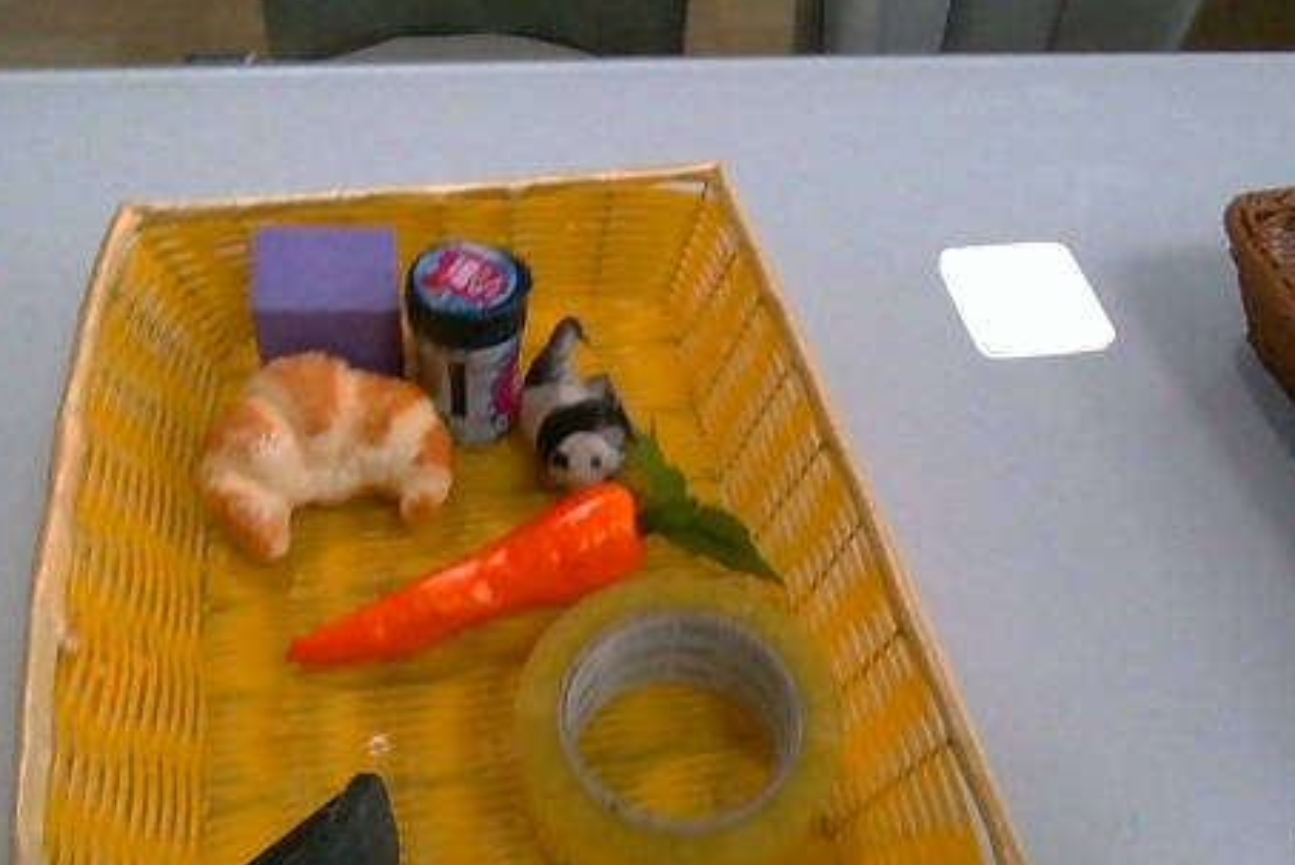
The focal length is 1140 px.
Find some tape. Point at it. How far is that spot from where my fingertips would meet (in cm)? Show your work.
Where the fingertips would meet: pixel (836, 825), depth ≈ 10.2 cm
Tape: pixel (654, 629), depth ≈ 41.2 cm
Ahead = object depth − fingertip depth = 41.2 − 10.2 = 31.0 cm
Right of the fingertips ≈ -3.9 cm
Down from the fingertips ≈ -0.6 cm
Straight-line distance = √(ahead² + right² + down²) = √(31.0² + (-3.9)² + (-0.6)²) = 31.3 cm
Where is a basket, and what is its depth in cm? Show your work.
Location: (178, 743)
Edge pixels: (29, 631), (900, 569)
Span in the image = √((900 − 29)² + (631 − 569)²) = 873 px
Actual span ≈ 29.0 cm
Distance = focal length × actual span / span in the image = 1140 × 29.0 / 873 = 37.9 cm
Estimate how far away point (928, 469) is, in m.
0.548
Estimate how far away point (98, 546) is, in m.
0.396
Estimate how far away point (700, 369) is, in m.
0.545
